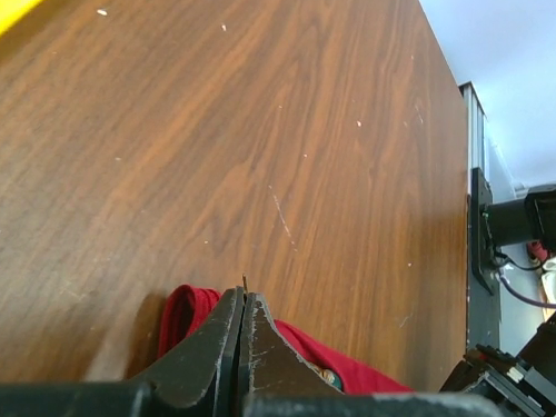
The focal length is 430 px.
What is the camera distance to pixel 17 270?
14.4 cm

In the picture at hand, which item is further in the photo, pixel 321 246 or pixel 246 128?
pixel 321 246

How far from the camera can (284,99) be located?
0.986 ft

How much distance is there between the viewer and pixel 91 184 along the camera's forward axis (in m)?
0.173

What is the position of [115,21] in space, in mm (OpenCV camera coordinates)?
(-75, -86, 201)

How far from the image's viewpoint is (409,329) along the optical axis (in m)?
0.384

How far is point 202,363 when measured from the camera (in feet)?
0.273

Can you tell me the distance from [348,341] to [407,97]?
1.070 feet

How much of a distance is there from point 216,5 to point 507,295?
0.619 metres

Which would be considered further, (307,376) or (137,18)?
(137,18)

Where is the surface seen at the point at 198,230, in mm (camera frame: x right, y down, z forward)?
(-39, 11, 213)

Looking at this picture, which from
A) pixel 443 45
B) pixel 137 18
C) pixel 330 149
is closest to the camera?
pixel 137 18

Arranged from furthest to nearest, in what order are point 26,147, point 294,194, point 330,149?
point 330,149, point 294,194, point 26,147

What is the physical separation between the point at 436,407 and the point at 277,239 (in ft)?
0.751

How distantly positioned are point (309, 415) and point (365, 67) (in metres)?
0.436

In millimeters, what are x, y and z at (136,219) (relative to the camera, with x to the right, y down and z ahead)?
(-61, 5, 186)

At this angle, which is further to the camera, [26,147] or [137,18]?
[137,18]

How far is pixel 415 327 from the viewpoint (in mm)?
394

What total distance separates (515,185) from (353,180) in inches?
28.82

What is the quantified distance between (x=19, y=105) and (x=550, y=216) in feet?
1.959

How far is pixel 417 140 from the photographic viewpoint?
51.1cm

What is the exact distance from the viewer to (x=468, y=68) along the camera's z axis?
0.780 meters

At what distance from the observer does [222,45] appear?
0.857 ft
